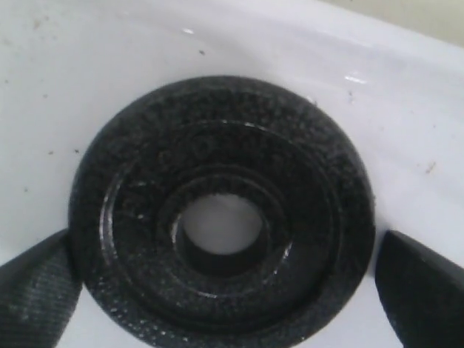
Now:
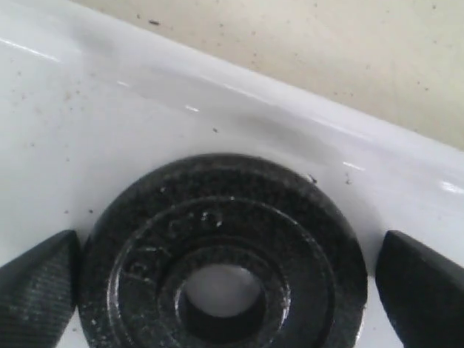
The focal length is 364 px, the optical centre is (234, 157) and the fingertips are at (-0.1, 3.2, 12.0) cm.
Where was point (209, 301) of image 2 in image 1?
[208, 238]
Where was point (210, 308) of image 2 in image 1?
[210, 245]
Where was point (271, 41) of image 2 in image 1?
out of view
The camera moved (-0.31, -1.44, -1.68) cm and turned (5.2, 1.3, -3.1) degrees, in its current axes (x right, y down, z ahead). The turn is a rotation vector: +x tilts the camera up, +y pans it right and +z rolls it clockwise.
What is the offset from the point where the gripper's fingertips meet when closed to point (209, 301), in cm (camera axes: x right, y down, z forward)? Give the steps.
In image 1: (208, 238)
Lens distortion: small
With the camera's turn undone = (208, 238) rotated by (-5.2, -1.3, 3.1) degrees = (194, 272)
Shift in y = 272 - 301 = -29 px
Pixels from centre = 272 - 157 = 115 px
Depth = (focal length · move down - pixels from centre · move ahead) / shift = (364 · (-1.44) - 115 · (-1.68)) / (-29) = (-524.16 - (-193.2)) / (-29) = -330.96 / (-29) = 11.4 cm
Right of the camera = (x - centre x) · depth / focal length = (209 - 234) · 11.4 / 364 = -0.8 cm
Down from the camera = (y - centre y) · depth / focal length = (301 - 157) · 11.4 / 364 = 4.5 cm
From the fingertips = (right, down, depth) - fingertips = (-0.8, 4.5, 11.4) - (-0.1, 3.2, 12.0) = (-0.7, 1.3, -0.6) cm
If I closed now, would that point be between the fingertips? yes
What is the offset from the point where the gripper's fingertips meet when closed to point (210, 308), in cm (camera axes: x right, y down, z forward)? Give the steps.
In image 1: (210, 245)
Lens distortion: small
With the camera's turn undone = (210, 245) rotated by (-5.2, -1.3, 3.1) degrees = (195, 279)
Shift in y = 279 - 308 = -29 px
Pixels from centre = 279 - 157 = 122 px
Depth = (focal length · move down - pixels from centre · move ahead) / shift = (364 · (-1.44) - 122 · (-1.68)) / (-29) = (-524.16 - (-204.96)) / (-29) = -319.2 / (-29) = 11.0 cm
Right of the camera = (x - centre x) · depth / focal length = (210 - 234) · 11.0 / 364 = -0.7 cm
Down from the camera = (y - centre y) · depth / focal length = (308 - 157) · 11.0 / 364 = 4.6 cm
From the fingertips = (right, down, depth) - fingertips = (-0.7, 4.6, 11.0) - (-0.1, 3.2, 12.0) = (-0.6, 1.4, -1.0) cm
If I closed now, would that point be between the fingertips? yes
